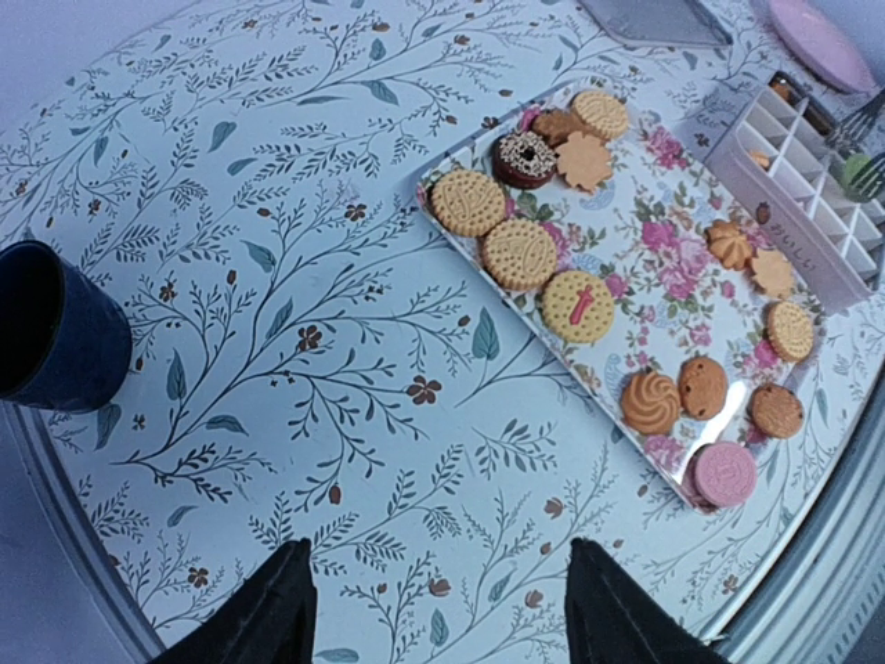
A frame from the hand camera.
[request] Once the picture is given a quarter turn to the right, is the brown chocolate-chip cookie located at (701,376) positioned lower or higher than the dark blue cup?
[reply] lower
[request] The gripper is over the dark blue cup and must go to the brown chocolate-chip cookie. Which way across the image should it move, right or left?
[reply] right
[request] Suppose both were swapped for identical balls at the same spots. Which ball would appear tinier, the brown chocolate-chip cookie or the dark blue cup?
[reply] the brown chocolate-chip cookie
